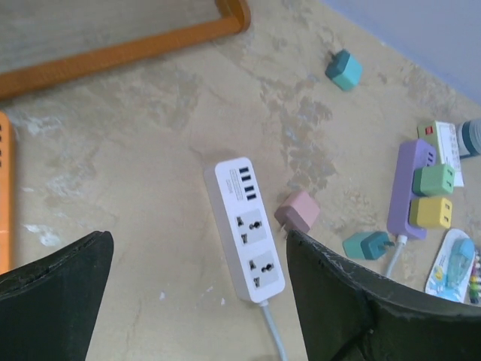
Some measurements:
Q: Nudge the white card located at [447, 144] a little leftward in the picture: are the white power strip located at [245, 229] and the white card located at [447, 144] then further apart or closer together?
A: Closer together
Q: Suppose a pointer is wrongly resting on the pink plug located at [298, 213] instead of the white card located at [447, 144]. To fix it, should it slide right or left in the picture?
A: Right
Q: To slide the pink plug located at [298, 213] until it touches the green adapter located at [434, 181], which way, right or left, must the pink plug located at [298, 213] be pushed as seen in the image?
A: Right
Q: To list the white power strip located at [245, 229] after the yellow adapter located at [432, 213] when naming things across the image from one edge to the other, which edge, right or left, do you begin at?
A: Right
